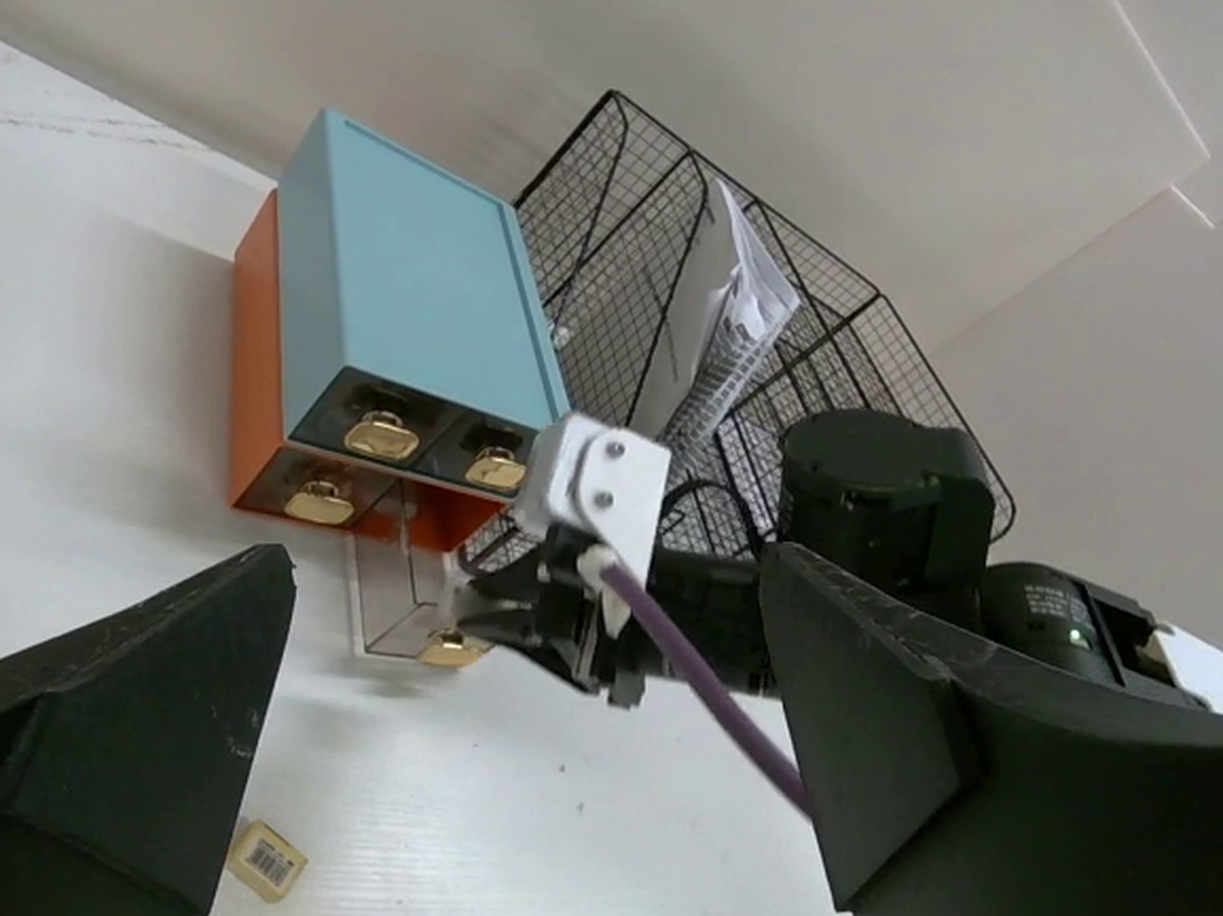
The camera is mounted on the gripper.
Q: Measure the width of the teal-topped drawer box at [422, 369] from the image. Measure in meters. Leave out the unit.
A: 0.170
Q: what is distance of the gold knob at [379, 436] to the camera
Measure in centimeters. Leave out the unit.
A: 44.7
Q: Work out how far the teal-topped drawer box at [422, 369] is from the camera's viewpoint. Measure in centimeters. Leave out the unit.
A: 45.2
